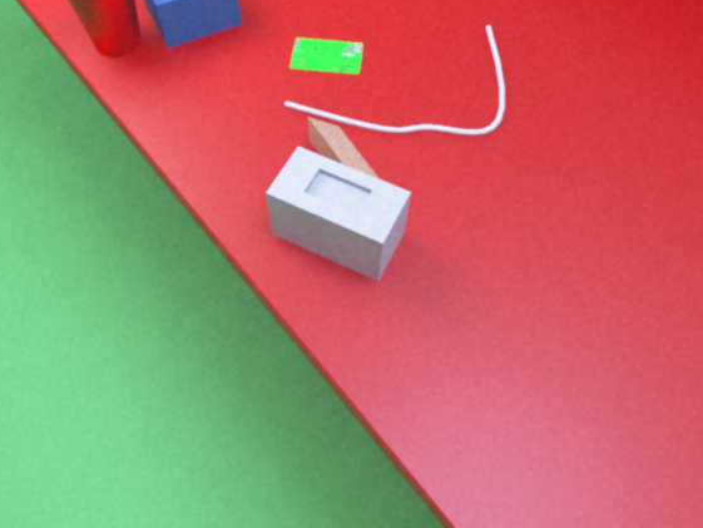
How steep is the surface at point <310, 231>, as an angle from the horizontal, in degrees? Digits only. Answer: 90
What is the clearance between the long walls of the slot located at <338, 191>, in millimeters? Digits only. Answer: 31
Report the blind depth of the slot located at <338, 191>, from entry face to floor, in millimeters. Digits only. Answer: 8
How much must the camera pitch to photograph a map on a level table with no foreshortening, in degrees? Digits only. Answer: 29
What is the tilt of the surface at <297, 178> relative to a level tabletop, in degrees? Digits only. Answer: 0
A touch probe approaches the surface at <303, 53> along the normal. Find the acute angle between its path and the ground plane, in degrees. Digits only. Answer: 90
